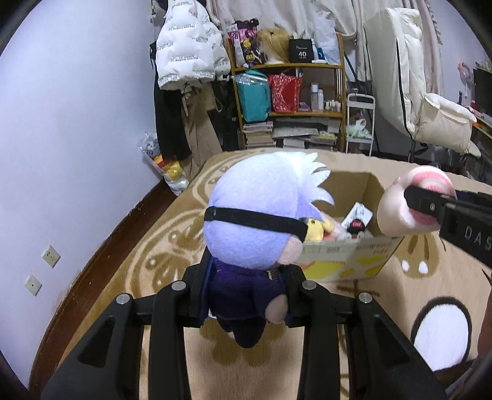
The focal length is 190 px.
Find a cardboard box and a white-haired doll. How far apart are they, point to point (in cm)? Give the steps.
Cardboard box: at (350, 261), depth ≈ 21.0 cm
White-haired doll: at (258, 221), depth ≈ 7.6 cm
Difference in the image plane ≈ 15.1 cm
Depth difference = 21.0 - 7.6 = 13.4 cm
Distance = √(difference in the image plane² + depth difference²) = √(15.1² + 13.4²) = 20.2 cm
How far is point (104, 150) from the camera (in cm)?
83.0
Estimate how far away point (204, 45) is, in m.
0.696
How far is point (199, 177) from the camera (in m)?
0.595
